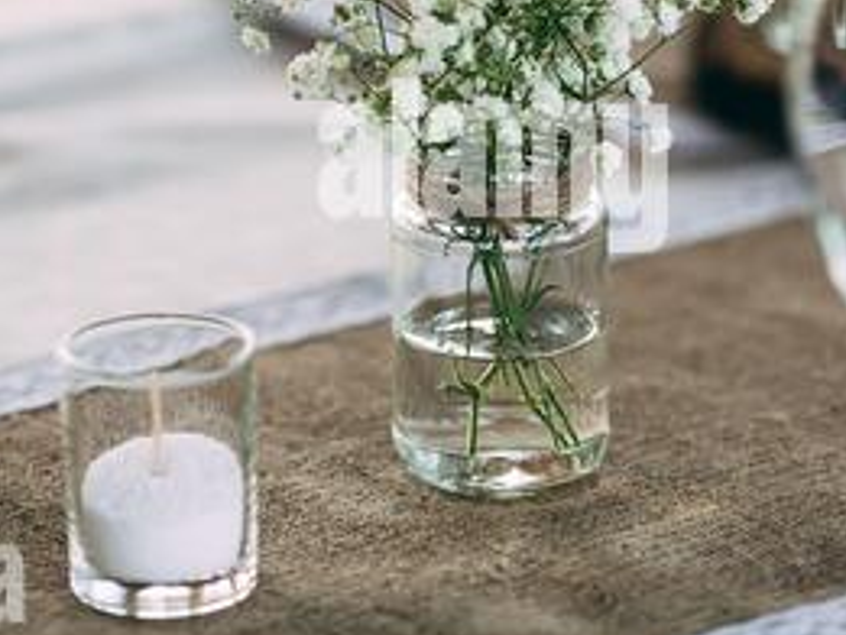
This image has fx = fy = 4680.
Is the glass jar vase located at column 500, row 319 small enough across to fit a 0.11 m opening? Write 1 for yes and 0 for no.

1

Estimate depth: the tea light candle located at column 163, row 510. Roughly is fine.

It's 1.2 m away.

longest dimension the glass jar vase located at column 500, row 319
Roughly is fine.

close to 0.1 m

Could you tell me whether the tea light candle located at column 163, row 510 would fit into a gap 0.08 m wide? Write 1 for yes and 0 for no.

1

